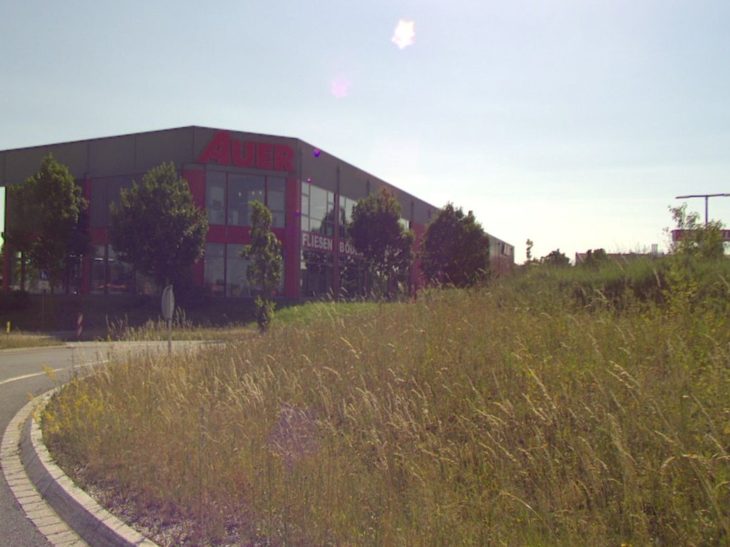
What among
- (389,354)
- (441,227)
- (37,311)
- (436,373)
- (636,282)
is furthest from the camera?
(441,227)

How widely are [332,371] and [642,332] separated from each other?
11.2 feet

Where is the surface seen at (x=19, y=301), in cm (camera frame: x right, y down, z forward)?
(-2124, 166, 3885)

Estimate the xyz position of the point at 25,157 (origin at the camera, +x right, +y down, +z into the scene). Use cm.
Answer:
(-2495, -834, 4652)

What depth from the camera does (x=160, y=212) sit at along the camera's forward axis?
110 feet

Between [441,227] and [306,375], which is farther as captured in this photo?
[441,227]

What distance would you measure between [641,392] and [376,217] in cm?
3520

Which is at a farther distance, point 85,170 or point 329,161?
point 329,161

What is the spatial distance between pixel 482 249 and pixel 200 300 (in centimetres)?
3029

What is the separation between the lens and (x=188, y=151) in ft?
136

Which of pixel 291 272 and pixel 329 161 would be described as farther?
pixel 329 161

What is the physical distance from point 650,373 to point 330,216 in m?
45.7

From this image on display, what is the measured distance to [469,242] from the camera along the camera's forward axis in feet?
200

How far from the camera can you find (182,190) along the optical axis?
35.7 meters

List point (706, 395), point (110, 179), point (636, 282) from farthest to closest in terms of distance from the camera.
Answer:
point (110, 179) > point (636, 282) > point (706, 395)

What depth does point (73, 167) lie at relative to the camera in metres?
44.9

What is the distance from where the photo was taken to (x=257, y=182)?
53966 millimetres

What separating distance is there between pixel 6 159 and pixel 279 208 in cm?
2142

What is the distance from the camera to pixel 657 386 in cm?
615

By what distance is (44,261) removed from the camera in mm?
35177

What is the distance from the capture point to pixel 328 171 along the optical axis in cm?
5053

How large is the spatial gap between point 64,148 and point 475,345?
145ft

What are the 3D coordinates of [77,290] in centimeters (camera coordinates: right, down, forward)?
(-2028, 114, 4525)
